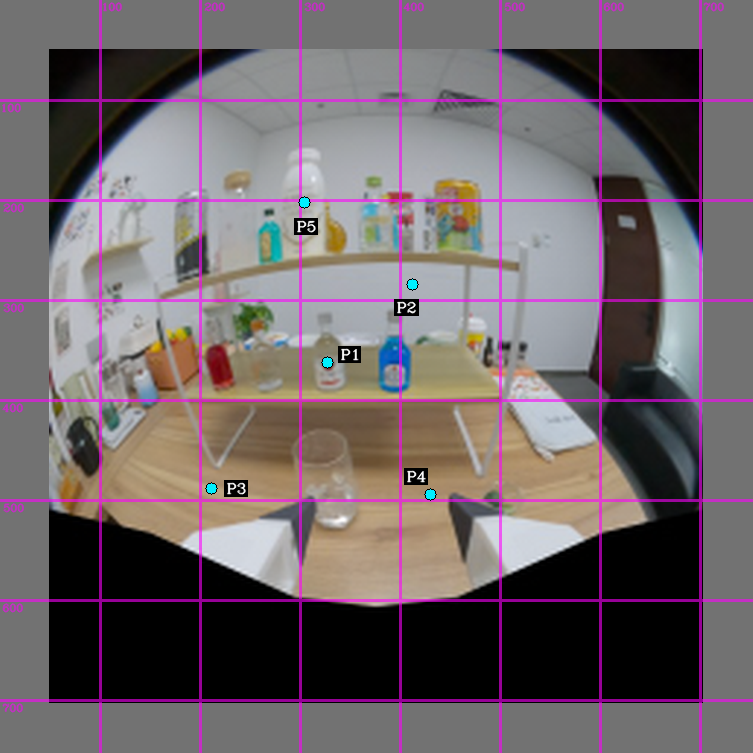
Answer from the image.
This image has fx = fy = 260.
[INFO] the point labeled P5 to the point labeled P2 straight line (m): 1.87
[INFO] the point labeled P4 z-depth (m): 0.36
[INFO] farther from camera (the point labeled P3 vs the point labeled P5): point labeled P3
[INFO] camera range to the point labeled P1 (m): 0.31
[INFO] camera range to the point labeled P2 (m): 1.96
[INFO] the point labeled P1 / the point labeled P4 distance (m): 0.25
